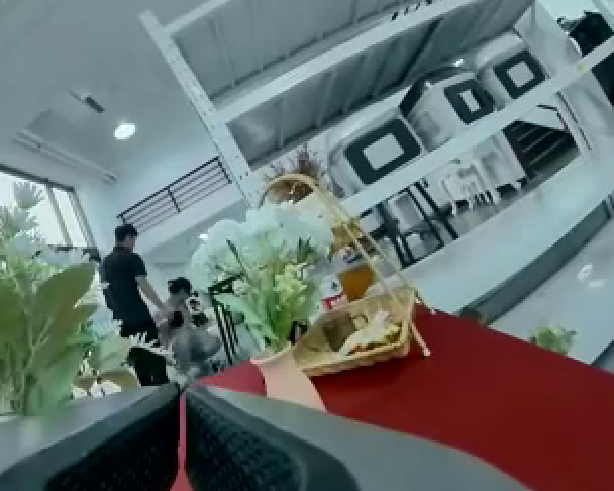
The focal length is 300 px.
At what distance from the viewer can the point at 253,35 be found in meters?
1.18

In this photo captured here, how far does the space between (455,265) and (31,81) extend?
2667mm

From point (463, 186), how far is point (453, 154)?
343.3cm

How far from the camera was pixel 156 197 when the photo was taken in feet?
21.19

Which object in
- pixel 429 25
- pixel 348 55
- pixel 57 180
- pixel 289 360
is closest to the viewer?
pixel 289 360

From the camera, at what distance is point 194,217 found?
660.4 centimetres

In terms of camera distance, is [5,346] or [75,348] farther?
[75,348]

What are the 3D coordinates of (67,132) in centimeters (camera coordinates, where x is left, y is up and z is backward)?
(402.0, 207.7, -401.4)

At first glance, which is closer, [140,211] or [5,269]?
[5,269]

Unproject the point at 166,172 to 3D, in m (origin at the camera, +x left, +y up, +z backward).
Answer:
(3.110, 1.707, -6.348)

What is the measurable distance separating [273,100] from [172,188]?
21.120 feet

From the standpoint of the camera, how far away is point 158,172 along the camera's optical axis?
6311mm

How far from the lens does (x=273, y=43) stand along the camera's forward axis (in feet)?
4.32

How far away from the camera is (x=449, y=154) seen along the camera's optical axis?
0.93 metres

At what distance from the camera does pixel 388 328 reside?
46.0 cm

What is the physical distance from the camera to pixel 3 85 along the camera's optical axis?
1.21 meters

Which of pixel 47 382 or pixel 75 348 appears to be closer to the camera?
pixel 47 382

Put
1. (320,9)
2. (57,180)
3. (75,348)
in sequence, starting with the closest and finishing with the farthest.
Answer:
(75,348), (320,9), (57,180)

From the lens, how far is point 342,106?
4.529ft

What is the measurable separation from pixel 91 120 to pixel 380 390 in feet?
19.09

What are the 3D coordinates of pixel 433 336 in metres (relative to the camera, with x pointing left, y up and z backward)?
(-0.196, -0.134, -0.478)

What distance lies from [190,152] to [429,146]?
641.9cm

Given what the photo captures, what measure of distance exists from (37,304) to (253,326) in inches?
8.92
